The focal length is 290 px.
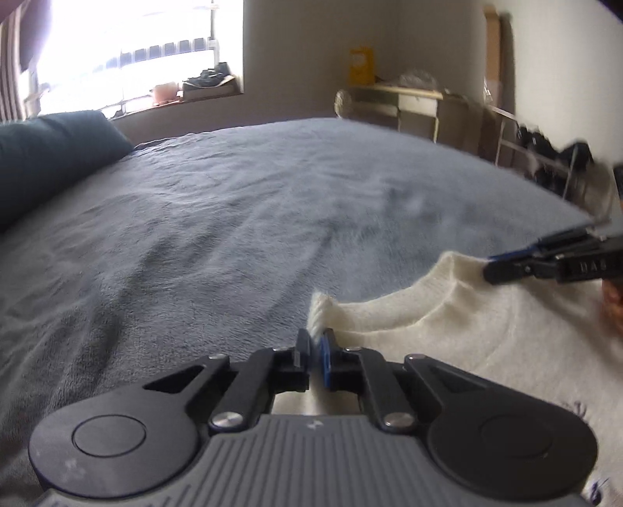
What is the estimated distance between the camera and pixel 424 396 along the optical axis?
0.071 metres

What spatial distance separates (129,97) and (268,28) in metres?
1.147

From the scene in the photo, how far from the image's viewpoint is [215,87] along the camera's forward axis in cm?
142.4

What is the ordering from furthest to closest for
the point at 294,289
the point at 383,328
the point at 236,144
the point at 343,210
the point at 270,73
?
the point at 270,73
the point at 236,144
the point at 343,210
the point at 294,289
the point at 383,328

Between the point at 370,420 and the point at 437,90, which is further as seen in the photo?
the point at 437,90

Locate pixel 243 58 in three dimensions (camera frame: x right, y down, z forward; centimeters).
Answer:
(-41.3, -122.2, 134.1)

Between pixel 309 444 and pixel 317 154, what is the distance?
0.522m

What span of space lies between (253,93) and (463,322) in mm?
1768

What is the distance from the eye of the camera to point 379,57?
63.48 inches

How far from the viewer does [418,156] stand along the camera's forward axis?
0.526 metres

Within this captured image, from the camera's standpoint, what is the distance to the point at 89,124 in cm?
56.6

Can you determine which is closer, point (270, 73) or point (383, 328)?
point (383, 328)

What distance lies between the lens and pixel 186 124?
4.683 feet

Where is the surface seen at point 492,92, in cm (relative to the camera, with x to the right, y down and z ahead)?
(96.9, -95.5, 114.2)

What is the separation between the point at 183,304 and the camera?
19.5 centimetres

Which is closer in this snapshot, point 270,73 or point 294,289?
point 294,289

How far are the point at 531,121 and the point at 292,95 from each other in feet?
4.649

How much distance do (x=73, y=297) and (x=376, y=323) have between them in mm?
254

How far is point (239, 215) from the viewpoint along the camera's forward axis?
310 millimetres

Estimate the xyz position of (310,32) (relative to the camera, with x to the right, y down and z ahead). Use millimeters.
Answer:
(-21, -1472, 1383)

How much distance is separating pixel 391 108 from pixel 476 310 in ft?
5.151

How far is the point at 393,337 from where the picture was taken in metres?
0.154

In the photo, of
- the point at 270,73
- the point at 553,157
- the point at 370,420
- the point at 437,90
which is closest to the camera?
the point at 370,420
